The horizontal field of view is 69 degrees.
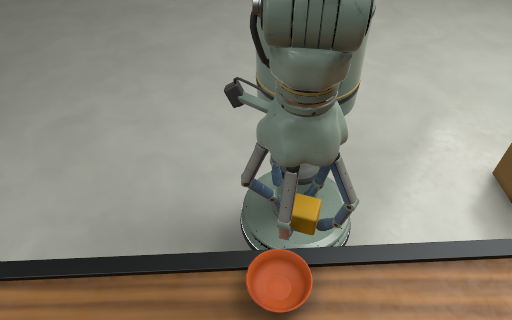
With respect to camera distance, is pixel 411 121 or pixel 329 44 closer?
pixel 329 44

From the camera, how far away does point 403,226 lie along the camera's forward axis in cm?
172.5

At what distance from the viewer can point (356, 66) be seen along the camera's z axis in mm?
925

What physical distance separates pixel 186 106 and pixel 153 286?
1.844 m

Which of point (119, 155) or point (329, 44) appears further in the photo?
point (119, 155)

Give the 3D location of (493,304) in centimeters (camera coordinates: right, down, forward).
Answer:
(39.4, 24.0, 61.9)

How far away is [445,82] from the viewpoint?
8.213 ft

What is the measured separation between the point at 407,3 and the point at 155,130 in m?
2.578

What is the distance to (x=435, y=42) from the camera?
2.870m

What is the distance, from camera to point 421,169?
1967mm

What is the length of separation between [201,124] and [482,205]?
5.113ft

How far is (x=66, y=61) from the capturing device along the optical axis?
2808mm

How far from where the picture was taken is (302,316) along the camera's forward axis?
61.3 centimetres

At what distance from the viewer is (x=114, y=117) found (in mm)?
2331

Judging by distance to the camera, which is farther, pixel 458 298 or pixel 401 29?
pixel 401 29

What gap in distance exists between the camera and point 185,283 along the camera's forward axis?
65.7cm

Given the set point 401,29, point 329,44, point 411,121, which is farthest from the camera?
point 401,29

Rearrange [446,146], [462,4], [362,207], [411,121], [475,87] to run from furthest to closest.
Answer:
[462,4]
[475,87]
[411,121]
[446,146]
[362,207]

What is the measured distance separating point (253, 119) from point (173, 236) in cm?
90.3

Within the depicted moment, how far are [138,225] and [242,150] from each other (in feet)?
2.259

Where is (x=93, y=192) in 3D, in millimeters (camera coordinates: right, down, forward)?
(-833, 167, 1912)

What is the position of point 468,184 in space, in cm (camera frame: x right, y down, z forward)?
(107.6, 12.4, 188.8)

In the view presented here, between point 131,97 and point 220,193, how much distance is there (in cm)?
104.9
